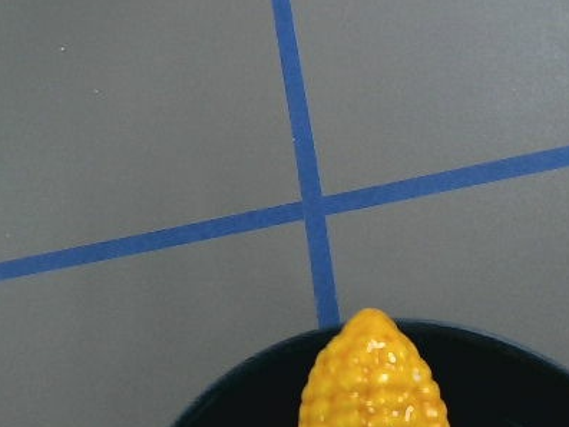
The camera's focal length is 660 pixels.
Prompt: dist pixel (466, 132) to pixel (122, 37)?
A: 99 millimeters B: 202 millimeters
Response: B

Prompt: From the camera, how far is pixel (111, 265)?
A: 751 millimeters B: 499 millimeters C: 332 millimeters
Response: C

Prompt: Which is farther out, pixel (244, 13) or pixel (462, 325)?
A: pixel (244, 13) B: pixel (462, 325)
Response: A

Prompt: How far is pixel (466, 132) from where the picture was taken?
A: 312 millimeters B: 902 millimeters C: 531 millimeters
Response: A

Prompt: Estimate the distance between the camera and pixel (506, 116).
A: 143 millimeters B: 673 millimeters C: 310 millimeters
Response: C

Prompt: Which one is deeper in the image, pixel (122, 37) or pixel (336, 414)?
A: pixel (336, 414) B: pixel (122, 37)
Response: B

Prompt: need distance pixel (506, 116) to pixel (244, 13)
A: 648 millimeters B: 155 millimeters C: 317 millimeters
Response: B

